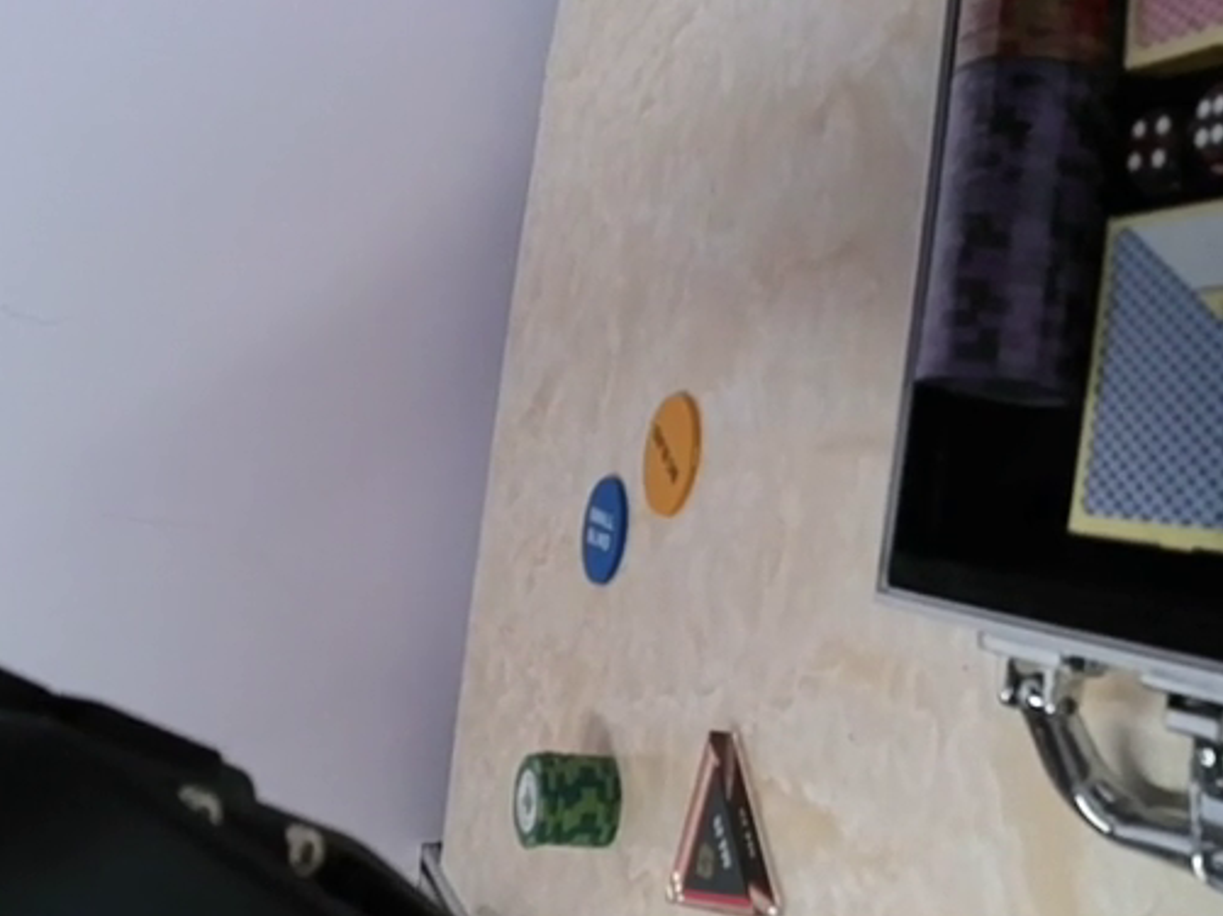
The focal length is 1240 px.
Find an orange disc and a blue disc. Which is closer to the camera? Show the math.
Orange disc: pixel (673, 451), depth ≈ 49.2 cm
Blue disc: pixel (605, 524), depth ≈ 55.6 cm
Comparison: 49.2 < 55.6
Closer: orange disc
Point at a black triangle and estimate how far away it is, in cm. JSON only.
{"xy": [727, 834], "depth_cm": 41.0}
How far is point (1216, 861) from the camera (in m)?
0.213
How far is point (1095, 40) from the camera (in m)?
0.240
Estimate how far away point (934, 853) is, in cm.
31.4
